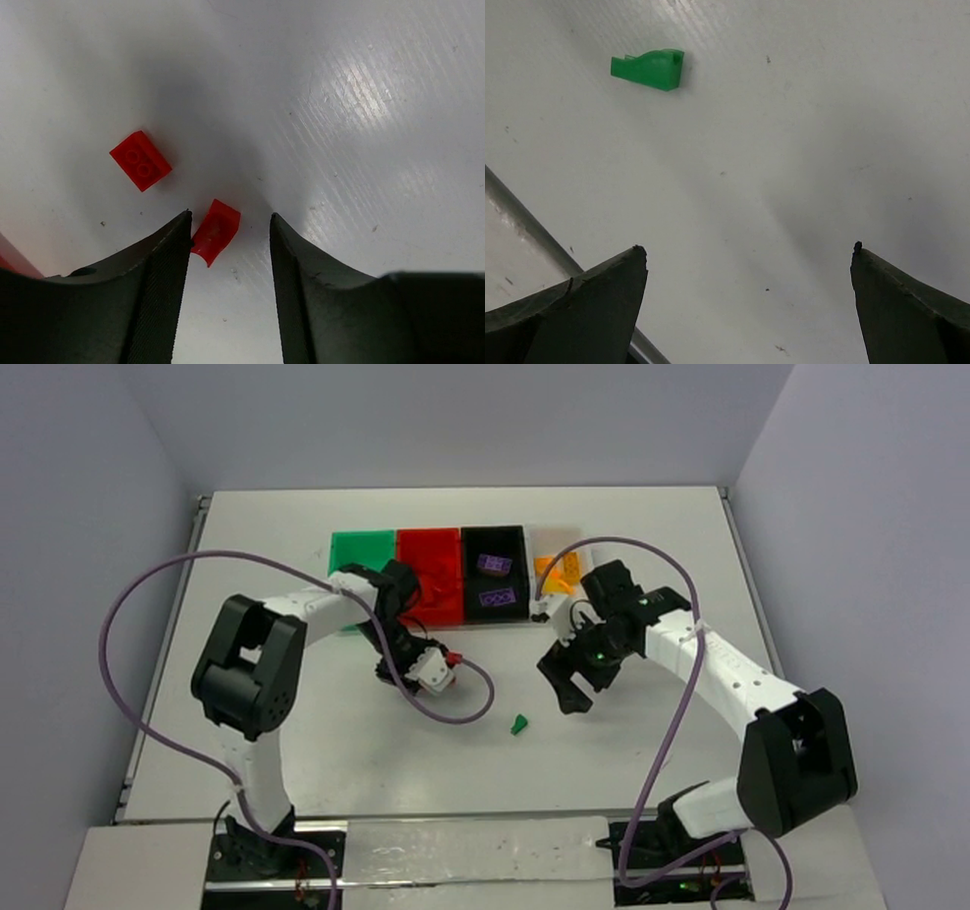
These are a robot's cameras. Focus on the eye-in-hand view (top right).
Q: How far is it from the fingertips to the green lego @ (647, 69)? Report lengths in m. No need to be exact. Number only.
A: 0.11
